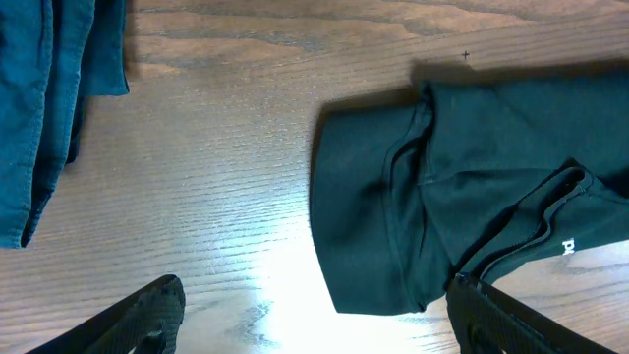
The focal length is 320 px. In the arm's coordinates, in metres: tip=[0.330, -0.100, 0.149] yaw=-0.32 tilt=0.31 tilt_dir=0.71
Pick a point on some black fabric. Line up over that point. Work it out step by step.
Black fabric: at (470, 180)
Going straight down, the gripper lands at: (282, 182)
Gap right in the picture ≈ 0.152 m
Gap up in the picture ≈ 0.000 m
Picture right, in the arm's axes = (cos(yaw), sin(yaw)) = (cos(-0.32), sin(-0.32)) = (0.949, -0.315)
Picture up, in the arm's axes = (-sin(yaw), cos(yaw)) = (0.315, 0.949)
Move = gap right × picture right + gap up × picture up = 0.152 × (0.949, -0.315) + 0.000 × (0.315, 0.949) = (0.144, -0.048) m
Target = tip + move = (0.330, -0.100) + (0.144, -0.048) = (0.474, -0.148) m
Distance to move = √(0.144² + (-0.048)²) = 0.152 m
Lined up to begin with (within 0.02 m)? 0.152 ≥ 0.02, so no
